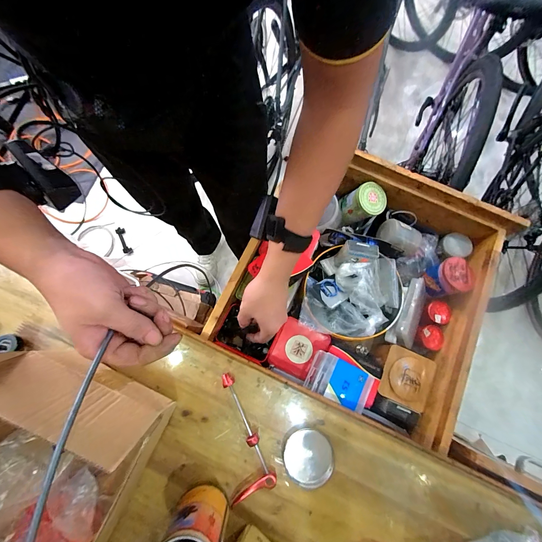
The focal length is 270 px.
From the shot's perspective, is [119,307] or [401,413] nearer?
[119,307]

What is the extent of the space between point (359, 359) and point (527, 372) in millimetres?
1169

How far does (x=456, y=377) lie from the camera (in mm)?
454

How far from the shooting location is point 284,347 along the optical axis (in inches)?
19.96

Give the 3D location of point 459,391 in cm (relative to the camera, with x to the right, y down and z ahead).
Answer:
(31.2, 19.9, 44.3)

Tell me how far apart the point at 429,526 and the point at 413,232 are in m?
0.46

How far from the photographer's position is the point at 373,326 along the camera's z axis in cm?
48.7

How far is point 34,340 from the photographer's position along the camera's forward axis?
0.40 m

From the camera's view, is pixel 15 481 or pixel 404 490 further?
pixel 404 490

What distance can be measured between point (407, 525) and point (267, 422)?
0.759ft

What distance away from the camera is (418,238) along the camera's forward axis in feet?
1.78

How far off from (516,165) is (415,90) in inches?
35.45

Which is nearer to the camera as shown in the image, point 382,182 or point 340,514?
point 340,514

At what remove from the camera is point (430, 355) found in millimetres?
555

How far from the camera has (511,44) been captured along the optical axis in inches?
46.85

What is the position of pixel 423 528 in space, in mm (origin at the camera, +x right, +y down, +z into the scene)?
(208, 351, 363)

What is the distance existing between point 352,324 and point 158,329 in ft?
1.16

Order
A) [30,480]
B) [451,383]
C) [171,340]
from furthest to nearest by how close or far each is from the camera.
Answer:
[451,383]
[30,480]
[171,340]

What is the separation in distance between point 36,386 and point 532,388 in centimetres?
166.6

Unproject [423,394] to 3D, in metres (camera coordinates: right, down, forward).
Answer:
(0.281, 0.227, 0.490)

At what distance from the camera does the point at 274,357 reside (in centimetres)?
49.9

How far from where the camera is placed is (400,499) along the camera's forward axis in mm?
370

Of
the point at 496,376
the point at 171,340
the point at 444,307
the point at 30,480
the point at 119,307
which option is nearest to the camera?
the point at 119,307
